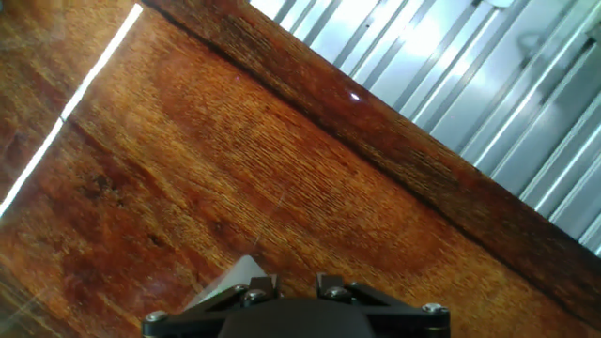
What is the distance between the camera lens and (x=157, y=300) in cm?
39.0

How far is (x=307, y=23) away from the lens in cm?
38.4

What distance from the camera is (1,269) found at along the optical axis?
39.0 centimetres
